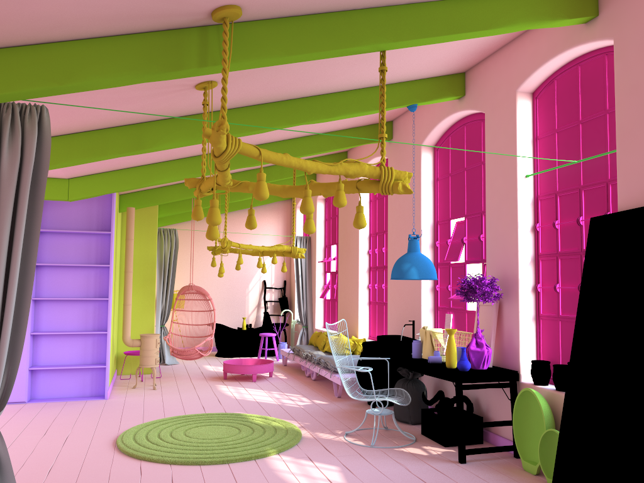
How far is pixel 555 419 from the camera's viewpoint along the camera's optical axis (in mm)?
4923

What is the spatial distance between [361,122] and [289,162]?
458cm

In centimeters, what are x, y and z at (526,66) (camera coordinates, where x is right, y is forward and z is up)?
(200, 545, 177)

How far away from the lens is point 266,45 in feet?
12.2

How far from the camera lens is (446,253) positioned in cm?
711

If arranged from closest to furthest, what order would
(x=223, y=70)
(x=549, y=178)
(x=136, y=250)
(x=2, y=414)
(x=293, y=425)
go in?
1. (x=223, y=70)
2. (x=549, y=178)
3. (x=293, y=425)
4. (x=2, y=414)
5. (x=136, y=250)

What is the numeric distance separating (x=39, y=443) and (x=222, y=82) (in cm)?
432

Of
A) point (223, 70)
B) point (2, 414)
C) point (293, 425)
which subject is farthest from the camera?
point (2, 414)

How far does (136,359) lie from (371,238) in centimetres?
470

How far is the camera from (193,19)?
348cm

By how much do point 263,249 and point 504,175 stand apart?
4.61 meters

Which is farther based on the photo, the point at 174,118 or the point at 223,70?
the point at 174,118

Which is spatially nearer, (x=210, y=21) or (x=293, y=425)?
(x=210, y=21)

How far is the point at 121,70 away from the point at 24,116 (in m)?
0.77

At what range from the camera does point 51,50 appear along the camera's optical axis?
3322mm

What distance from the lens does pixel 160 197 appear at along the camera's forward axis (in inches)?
368

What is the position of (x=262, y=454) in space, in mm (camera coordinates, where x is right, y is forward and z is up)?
(-555, 5213, -1930)

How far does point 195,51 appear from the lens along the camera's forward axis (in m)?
3.58

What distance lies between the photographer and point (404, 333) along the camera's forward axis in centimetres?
785

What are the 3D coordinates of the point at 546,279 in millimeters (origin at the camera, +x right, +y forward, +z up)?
(2176, 5398, -306)

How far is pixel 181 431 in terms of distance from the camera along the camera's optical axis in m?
5.92

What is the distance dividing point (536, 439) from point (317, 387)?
14.5 ft

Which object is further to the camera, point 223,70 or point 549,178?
point 549,178
